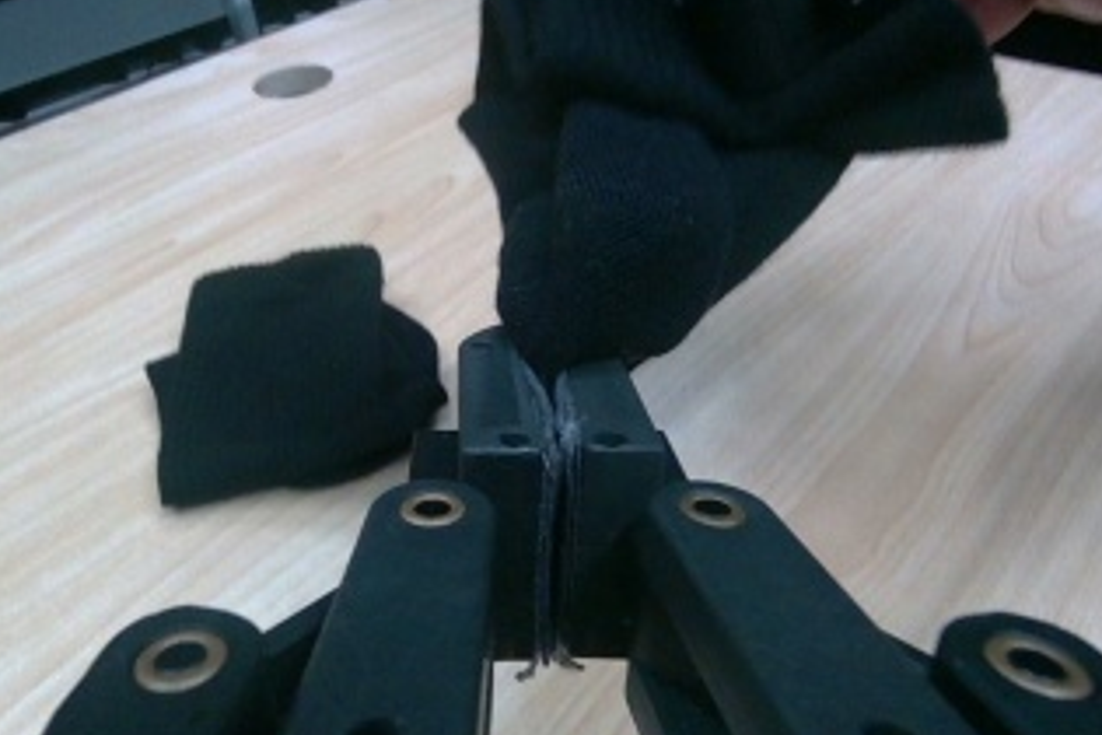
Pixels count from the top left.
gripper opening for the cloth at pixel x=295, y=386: 3.7 inches.
